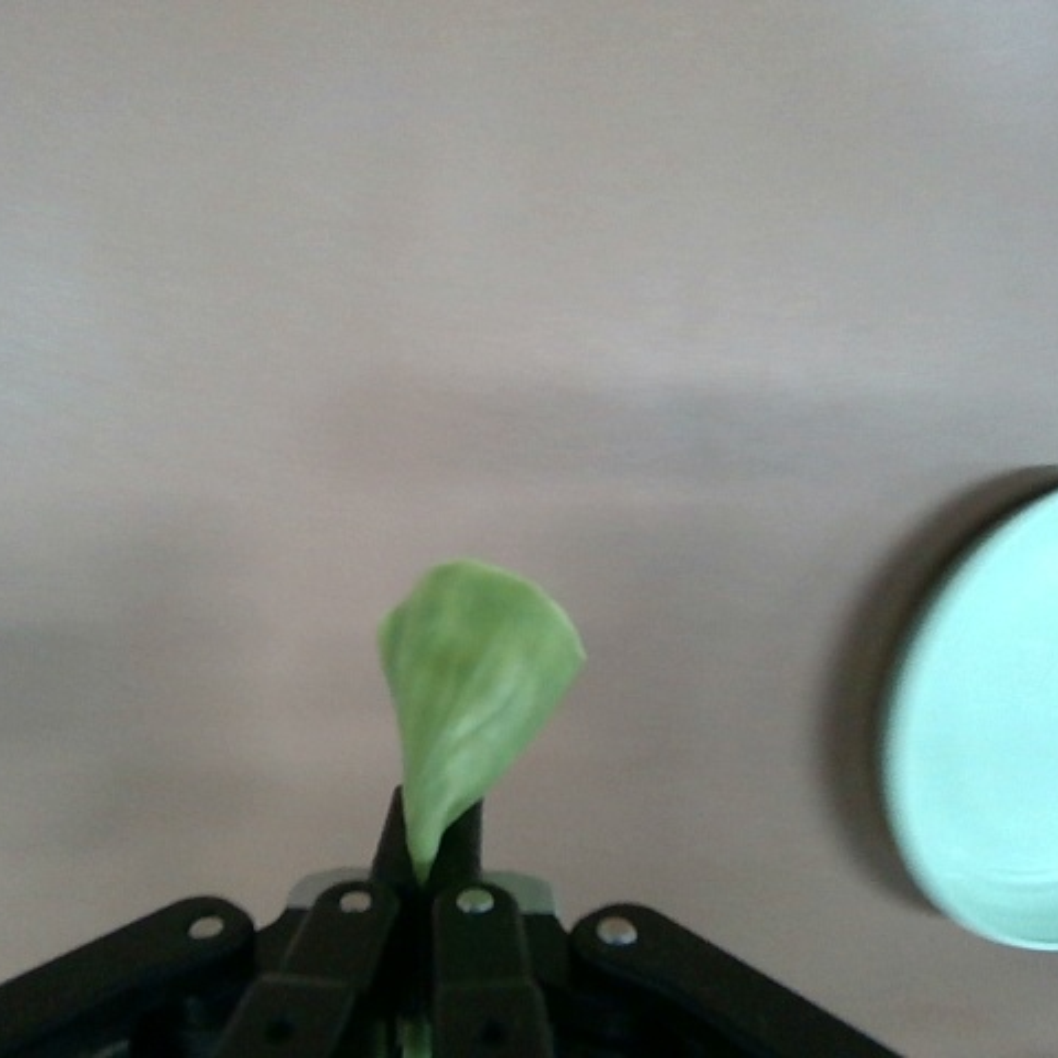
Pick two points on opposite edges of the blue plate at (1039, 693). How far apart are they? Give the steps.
True size ≈ 17.7 cm
Opposite edges: (1034, 503), (1034, 946)
Size in pixels = 946 − 503 = 443 px
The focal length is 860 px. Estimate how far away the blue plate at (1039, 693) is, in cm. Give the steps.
Distance from the camera = focal length × true size / size in pixels = 860 × 17.7 / 443 = 34.4 cm
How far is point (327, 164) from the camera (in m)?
0.26
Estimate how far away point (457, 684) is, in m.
0.14
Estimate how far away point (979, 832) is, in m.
0.34
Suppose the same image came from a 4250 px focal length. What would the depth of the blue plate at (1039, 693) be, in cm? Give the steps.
Distance from the camera = focal length × true size / size in pixels = 4250 × 17.7 / 443 = 169.8 cm
